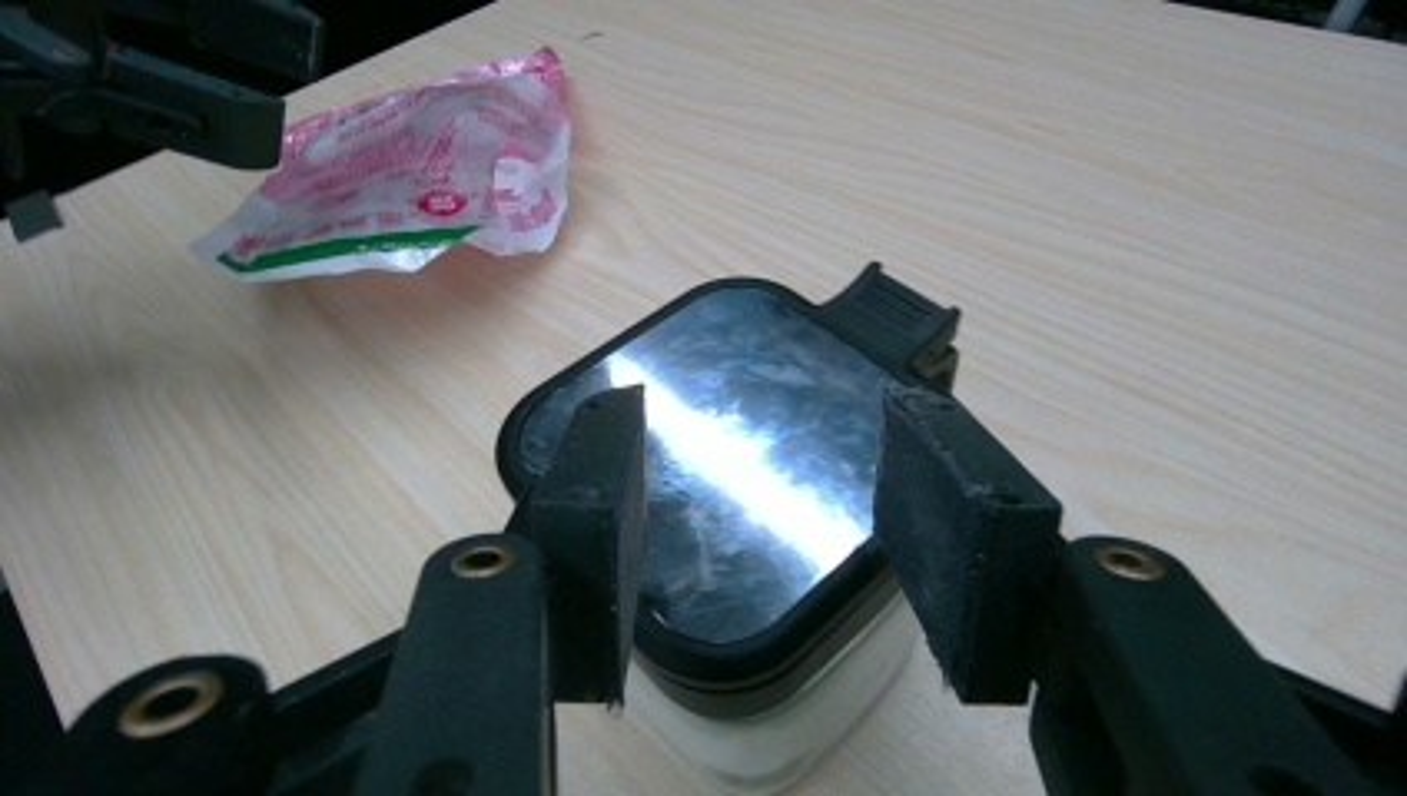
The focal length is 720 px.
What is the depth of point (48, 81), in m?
0.182
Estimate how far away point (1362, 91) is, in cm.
33.8
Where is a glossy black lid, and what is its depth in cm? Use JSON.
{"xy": [731, 432], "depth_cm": 13.3}
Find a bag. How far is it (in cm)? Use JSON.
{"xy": [416, 167], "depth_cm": 32.3}
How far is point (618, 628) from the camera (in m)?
0.075
